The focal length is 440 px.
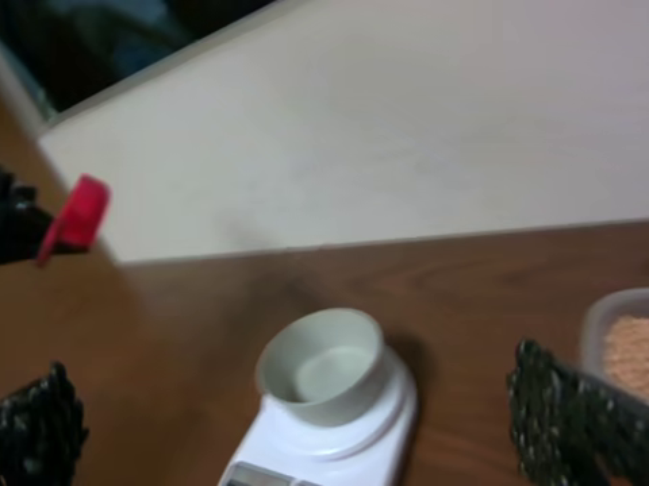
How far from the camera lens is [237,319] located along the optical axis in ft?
2.15

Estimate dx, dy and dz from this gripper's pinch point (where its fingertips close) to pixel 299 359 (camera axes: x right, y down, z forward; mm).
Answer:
(-17, 86, 357)

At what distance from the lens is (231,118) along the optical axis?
0.68m

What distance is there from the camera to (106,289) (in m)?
0.96

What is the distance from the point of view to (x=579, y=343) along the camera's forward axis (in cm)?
41.7

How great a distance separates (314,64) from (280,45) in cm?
5.3

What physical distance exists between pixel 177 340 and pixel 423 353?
38.8 cm

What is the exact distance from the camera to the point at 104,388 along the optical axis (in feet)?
2.06

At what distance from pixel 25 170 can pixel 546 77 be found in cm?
98.2

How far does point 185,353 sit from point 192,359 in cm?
2.5

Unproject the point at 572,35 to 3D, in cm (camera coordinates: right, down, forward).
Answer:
(24.9, -21.0, 46.4)

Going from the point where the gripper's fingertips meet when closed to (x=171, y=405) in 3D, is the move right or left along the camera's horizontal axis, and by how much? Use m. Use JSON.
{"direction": "left", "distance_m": 0.187}

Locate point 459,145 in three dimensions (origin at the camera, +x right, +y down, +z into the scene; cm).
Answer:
(16.8, -12.4, 57.0)

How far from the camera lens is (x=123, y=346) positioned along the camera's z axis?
71.4 centimetres

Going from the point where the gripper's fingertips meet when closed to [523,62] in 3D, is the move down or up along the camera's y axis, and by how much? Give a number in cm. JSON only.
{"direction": "up", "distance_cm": 22.9}

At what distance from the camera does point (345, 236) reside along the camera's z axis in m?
0.73

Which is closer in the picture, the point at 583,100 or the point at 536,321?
the point at 536,321

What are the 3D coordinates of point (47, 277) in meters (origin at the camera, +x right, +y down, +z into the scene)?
(-0.623, 0.078, 0.929)

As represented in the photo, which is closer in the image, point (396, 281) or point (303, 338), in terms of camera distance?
point (303, 338)

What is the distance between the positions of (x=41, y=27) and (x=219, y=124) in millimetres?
426

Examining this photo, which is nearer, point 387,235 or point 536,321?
point 536,321

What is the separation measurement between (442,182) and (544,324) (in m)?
0.23

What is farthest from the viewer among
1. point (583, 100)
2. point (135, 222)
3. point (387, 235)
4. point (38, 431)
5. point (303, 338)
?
point (135, 222)

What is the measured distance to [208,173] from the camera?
0.77 m

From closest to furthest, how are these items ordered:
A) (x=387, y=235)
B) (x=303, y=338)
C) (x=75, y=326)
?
1. (x=303, y=338)
2. (x=387, y=235)
3. (x=75, y=326)

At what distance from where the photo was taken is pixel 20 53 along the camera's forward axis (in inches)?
32.46

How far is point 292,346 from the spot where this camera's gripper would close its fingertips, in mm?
363
